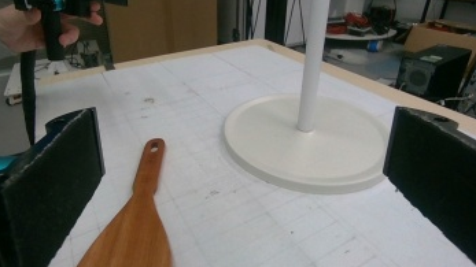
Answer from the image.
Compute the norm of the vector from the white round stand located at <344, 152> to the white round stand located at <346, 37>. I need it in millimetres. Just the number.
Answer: 2757
